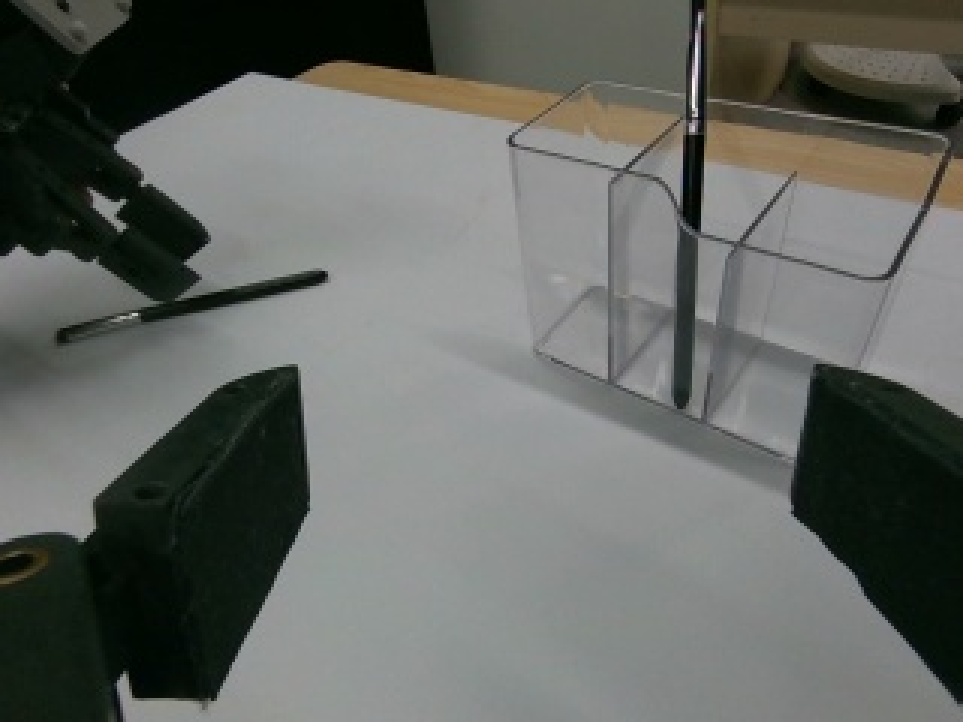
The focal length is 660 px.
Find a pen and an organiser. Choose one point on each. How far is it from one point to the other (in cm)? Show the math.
Pen: at (305, 278), depth ~ 35.4 cm
Organiser: at (820, 188), depth ~ 22.7 cm
Difference across the image ~ 21.6 cm
Depth difference = 35.4 - 22.7 = 12.7 cm
Straight-line distance = sqrt(difference across the image**2 + depth difference**2) = sqrt(21.6**2 + 12.7**2) = 25.1 cm
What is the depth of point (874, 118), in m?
1.624
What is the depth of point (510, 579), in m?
0.218
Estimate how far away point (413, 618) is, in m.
0.211
